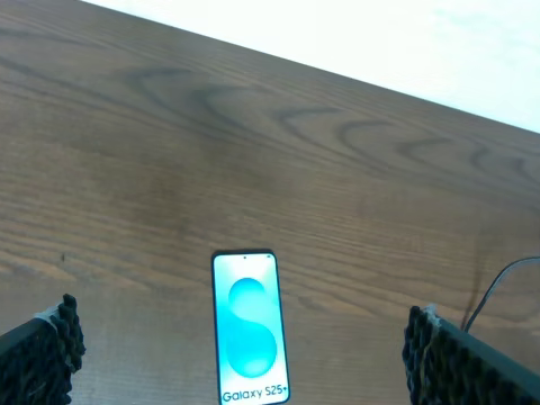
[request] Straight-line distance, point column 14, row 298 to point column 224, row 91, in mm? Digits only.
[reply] 338
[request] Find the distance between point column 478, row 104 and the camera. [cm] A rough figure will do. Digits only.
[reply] 62
